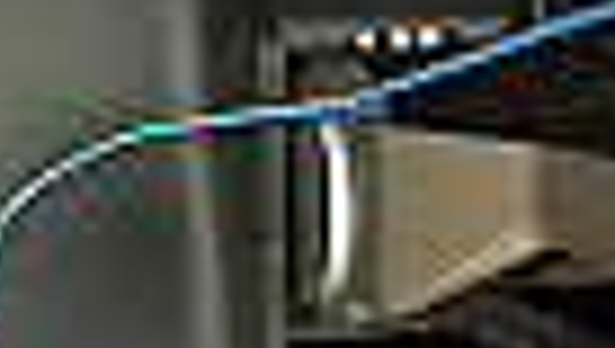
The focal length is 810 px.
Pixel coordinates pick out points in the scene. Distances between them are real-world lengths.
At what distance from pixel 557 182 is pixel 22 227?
9.48 inches

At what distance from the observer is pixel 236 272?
387 millimetres

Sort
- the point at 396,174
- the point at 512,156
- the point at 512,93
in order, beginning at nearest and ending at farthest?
1. the point at 512,156
2. the point at 396,174
3. the point at 512,93

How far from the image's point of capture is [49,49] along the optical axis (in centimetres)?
37.5

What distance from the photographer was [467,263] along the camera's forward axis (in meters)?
0.284

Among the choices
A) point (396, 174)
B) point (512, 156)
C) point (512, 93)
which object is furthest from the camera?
point (512, 93)

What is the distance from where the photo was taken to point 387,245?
0.314m

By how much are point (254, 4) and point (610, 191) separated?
202mm

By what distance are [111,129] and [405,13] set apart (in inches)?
7.23

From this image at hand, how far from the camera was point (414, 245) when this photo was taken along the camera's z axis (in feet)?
0.996

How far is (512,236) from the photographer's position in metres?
0.267

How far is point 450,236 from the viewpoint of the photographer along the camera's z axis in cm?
28.9

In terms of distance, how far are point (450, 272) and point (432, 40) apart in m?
0.207

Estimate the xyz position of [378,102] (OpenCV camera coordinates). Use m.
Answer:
(0.028, -0.029, 0.325)

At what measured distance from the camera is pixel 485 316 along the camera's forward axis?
292mm

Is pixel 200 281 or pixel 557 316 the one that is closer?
pixel 557 316

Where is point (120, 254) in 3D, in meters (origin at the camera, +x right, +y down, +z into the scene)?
(-0.089, 0.038, 0.384)

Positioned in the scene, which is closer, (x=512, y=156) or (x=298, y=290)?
(x=512, y=156)

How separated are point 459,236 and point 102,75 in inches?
7.48

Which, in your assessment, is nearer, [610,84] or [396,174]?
[396,174]

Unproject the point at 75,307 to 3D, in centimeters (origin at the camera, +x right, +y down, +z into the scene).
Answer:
(-10.9, 6.2, 38.2)

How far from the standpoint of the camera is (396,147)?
0.997ft

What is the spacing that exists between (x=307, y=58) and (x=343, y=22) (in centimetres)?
8.7
